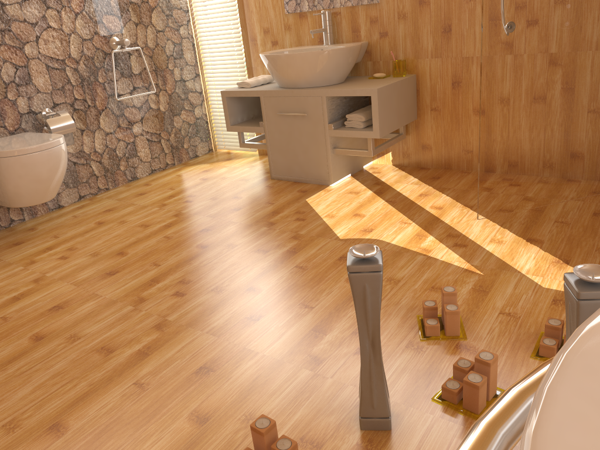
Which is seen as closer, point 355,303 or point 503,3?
point 355,303

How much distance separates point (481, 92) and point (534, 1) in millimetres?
396

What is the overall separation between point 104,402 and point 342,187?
6.33ft

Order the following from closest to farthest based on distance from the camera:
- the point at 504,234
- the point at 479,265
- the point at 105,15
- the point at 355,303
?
the point at 355,303 → the point at 479,265 → the point at 504,234 → the point at 105,15

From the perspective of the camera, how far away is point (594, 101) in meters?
2.30

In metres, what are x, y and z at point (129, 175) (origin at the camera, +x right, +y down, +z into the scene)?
(-1.20, -0.35, 3.65)

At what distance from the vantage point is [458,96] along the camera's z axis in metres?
2.99

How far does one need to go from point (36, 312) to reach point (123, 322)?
1.37 feet

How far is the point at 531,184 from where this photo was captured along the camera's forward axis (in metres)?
2.37

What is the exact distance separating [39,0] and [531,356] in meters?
3.12

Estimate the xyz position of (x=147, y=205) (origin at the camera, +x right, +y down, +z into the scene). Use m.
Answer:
(-0.93, -0.12, 3.15)

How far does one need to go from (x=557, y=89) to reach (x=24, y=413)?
7.64ft

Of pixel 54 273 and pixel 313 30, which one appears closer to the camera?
pixel 54 273

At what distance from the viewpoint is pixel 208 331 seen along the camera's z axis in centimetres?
179

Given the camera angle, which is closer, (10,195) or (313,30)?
(10,195)

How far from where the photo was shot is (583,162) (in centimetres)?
240

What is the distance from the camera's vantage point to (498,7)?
204 cm

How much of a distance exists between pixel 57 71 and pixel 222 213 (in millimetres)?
1367

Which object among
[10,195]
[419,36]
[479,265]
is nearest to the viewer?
[479,265]

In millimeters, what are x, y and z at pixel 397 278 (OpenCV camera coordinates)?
(374, 205, 1990)

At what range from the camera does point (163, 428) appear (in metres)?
1.38

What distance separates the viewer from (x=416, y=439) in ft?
4.10

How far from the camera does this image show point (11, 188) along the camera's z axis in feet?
8.73
